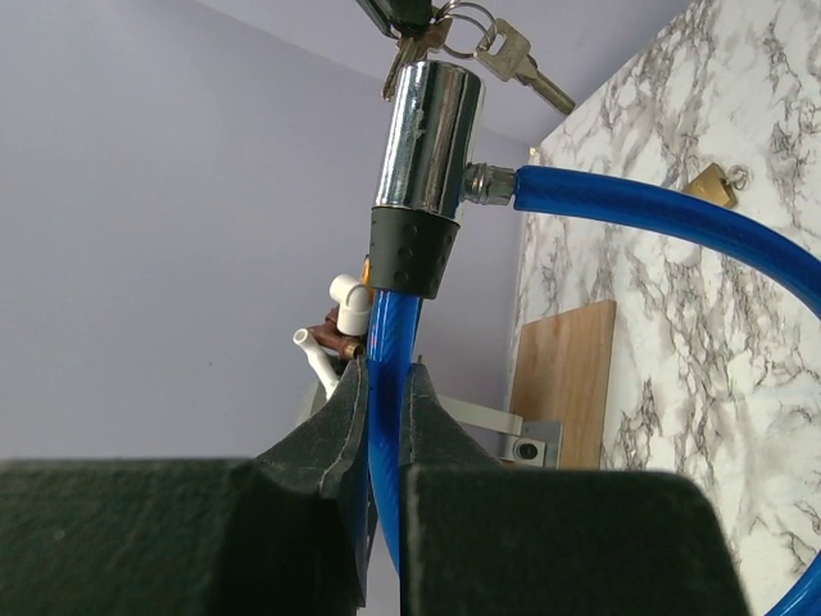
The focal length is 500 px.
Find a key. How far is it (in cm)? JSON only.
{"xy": [515, 60], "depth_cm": 17.4}
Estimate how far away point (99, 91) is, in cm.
79.7
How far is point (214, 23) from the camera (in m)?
0.901
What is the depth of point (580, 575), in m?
0.030
